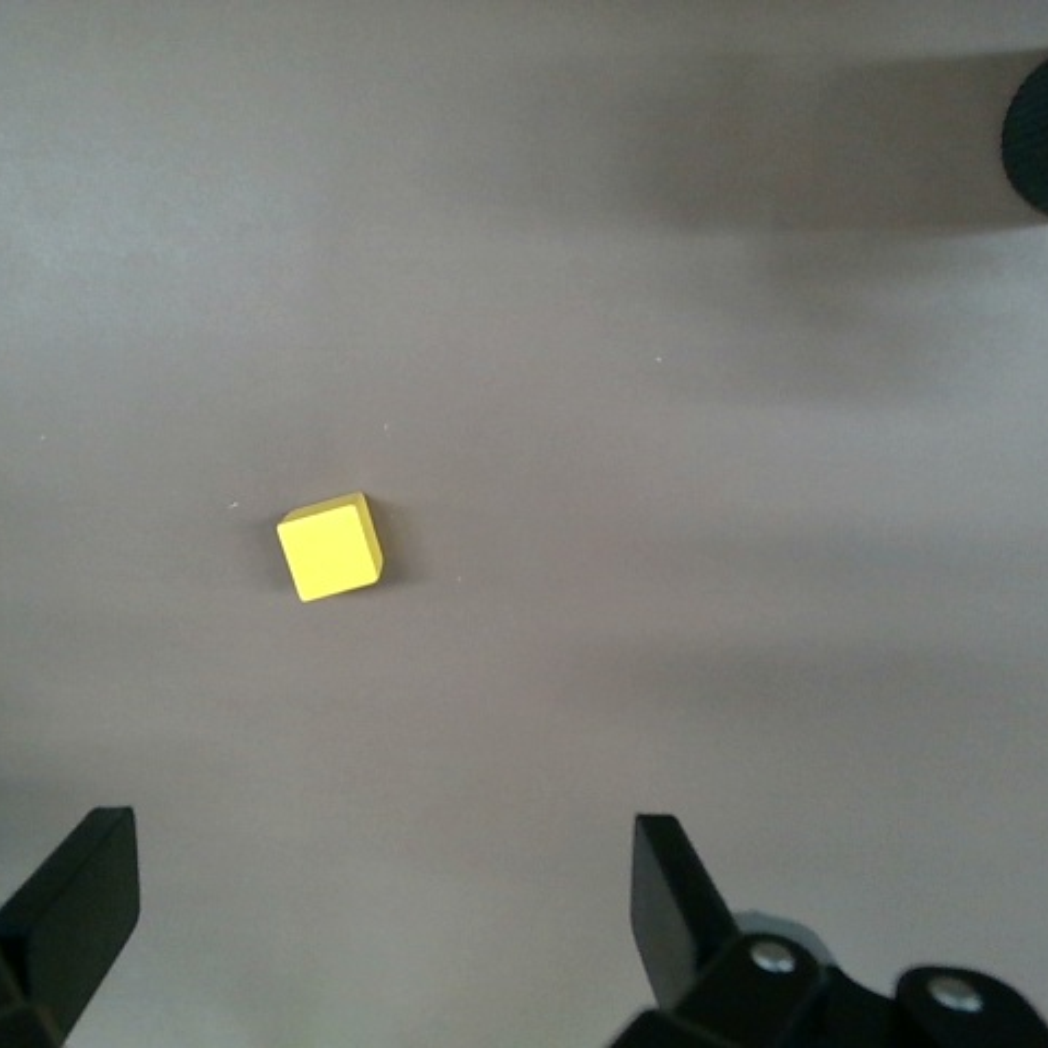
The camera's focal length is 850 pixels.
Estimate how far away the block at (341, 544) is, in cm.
50.8
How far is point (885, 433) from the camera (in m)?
0.525
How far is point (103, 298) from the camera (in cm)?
52.4
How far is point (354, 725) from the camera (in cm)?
58.0
